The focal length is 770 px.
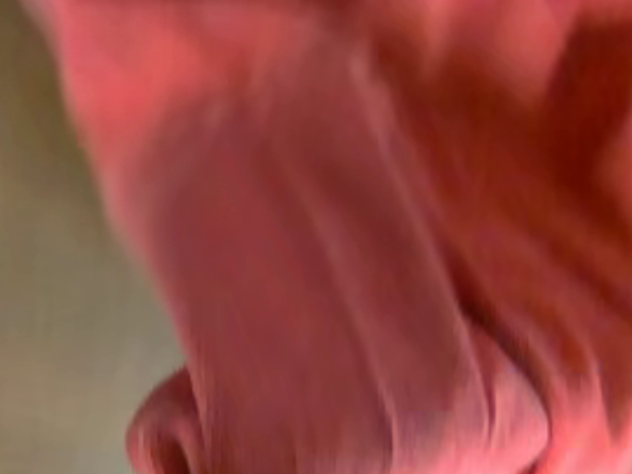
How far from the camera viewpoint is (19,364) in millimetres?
243

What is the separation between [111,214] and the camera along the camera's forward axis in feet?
0.791

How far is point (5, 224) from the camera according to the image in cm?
23.2

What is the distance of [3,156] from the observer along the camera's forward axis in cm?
22.7

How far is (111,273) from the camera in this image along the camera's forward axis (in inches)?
9.68
